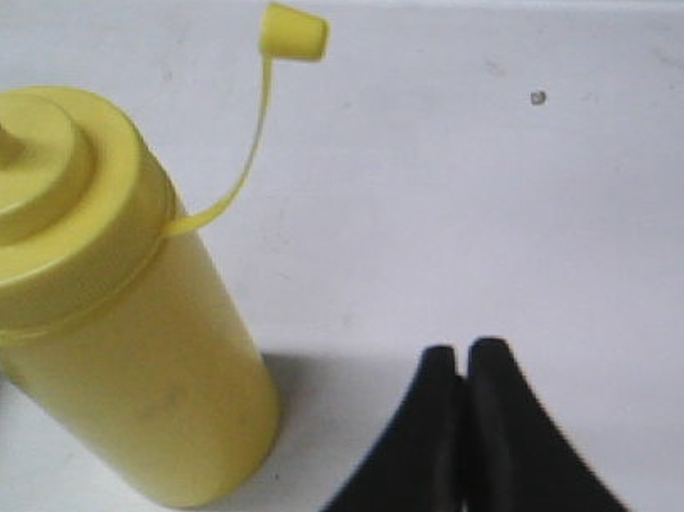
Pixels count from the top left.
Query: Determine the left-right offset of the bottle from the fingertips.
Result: From here, 9.0 centimetres left.
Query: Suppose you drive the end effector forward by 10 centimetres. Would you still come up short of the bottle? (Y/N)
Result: N
